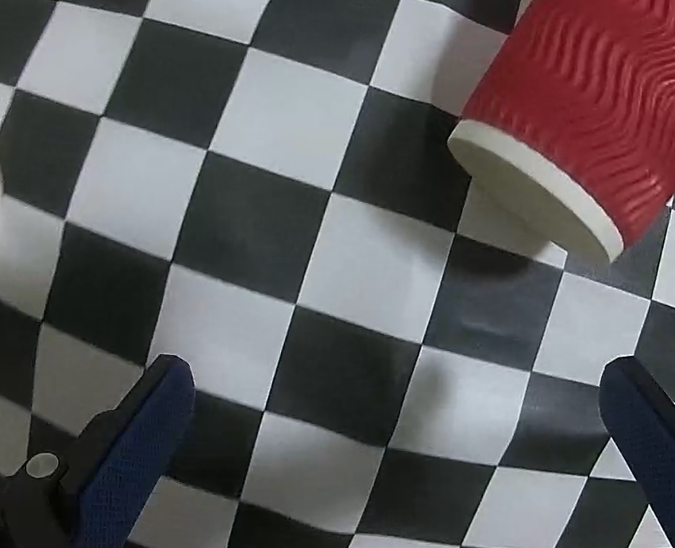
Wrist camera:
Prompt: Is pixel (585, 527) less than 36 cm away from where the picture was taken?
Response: yep

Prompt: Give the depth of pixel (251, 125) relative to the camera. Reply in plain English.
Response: In this image, the depth of pixel (251, 125) is roughly 15.9 cm.

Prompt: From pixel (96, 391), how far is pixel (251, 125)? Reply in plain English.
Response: Measured in 3D, the distance from pixel (96, 391) to pixel (251, 125) is 11.1 cm.

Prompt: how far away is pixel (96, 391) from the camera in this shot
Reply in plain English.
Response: Pixel (96, 391) is at a depth of 16.2 cm.

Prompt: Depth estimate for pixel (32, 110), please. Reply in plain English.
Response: In camera coordinates, pixel (32, 110) has a depth of 15.5 cm.

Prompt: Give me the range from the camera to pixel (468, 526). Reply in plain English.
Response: Pixel (468, 526) is at a depth of 17.1 cm.

